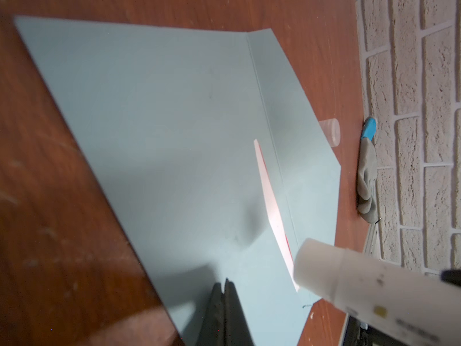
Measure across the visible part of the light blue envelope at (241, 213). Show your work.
Actual span: about 23.1 cm
Edges: (142, 26), (303, 329)
Span in the image = sqrt((303 - 142)^2 + (329 - 26)^2) = 343 px
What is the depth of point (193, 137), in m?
0.091
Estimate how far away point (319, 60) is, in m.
0.235
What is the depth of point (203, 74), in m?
0.096
